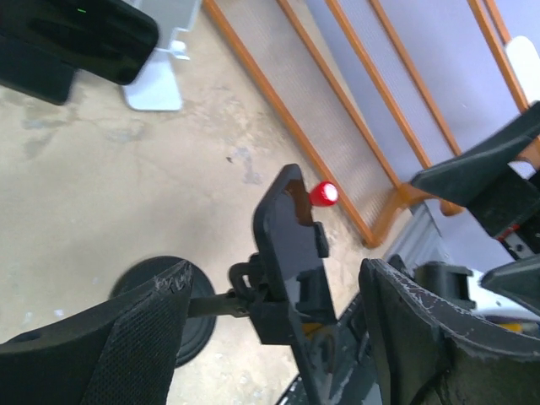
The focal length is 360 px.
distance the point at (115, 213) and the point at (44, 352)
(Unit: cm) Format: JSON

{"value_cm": 33.3}

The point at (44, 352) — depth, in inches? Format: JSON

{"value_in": 2.6}

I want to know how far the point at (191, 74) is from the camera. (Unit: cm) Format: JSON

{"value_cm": 48.4}

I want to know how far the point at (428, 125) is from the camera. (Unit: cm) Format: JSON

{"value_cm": 59.5}

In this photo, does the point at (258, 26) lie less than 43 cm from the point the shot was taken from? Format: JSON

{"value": false}

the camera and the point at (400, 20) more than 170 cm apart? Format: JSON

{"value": false}

